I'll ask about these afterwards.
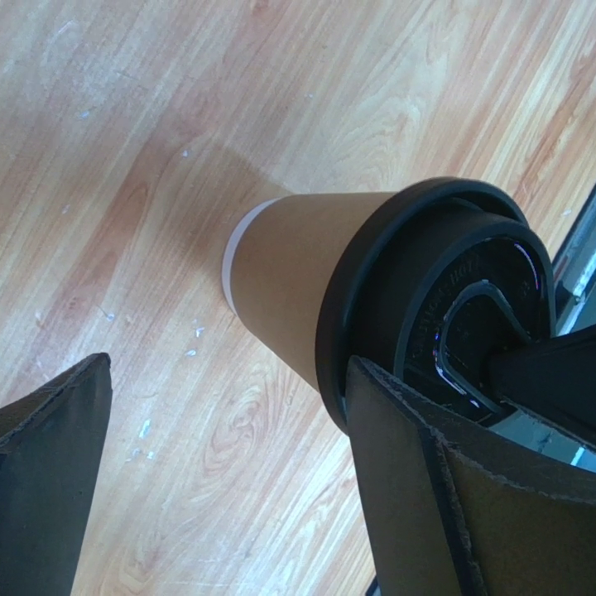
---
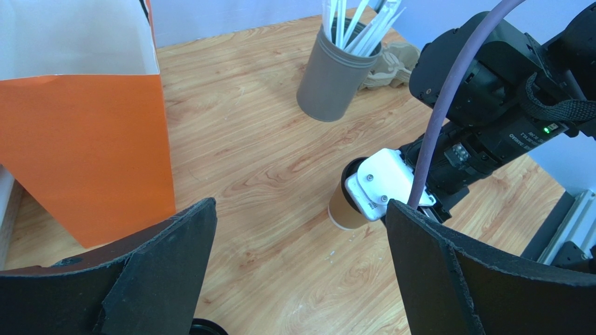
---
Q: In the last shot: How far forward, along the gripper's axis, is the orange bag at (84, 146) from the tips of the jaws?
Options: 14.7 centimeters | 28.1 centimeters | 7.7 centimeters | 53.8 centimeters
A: 7.7 centimeters
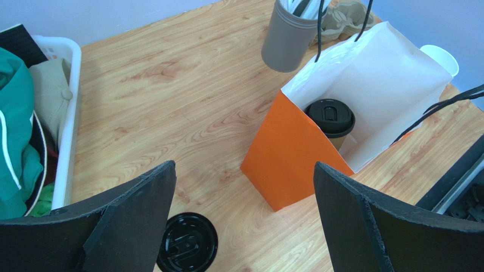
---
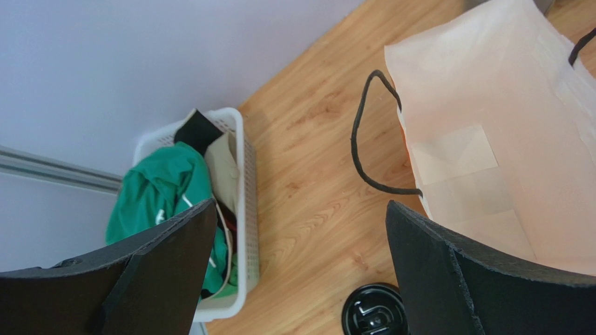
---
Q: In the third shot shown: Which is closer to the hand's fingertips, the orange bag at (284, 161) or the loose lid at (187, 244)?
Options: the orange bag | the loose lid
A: the orange bag
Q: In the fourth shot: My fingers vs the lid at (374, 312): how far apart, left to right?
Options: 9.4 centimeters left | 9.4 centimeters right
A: 9.4 centimeters right
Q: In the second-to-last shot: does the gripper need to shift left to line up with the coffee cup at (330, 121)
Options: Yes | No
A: No
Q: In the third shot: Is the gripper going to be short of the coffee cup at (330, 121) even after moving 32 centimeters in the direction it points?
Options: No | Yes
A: No
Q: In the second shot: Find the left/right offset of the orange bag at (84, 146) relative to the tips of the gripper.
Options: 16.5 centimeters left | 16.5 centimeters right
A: 16.5 centimeters left
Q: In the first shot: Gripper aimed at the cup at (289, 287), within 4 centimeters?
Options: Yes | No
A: Yes
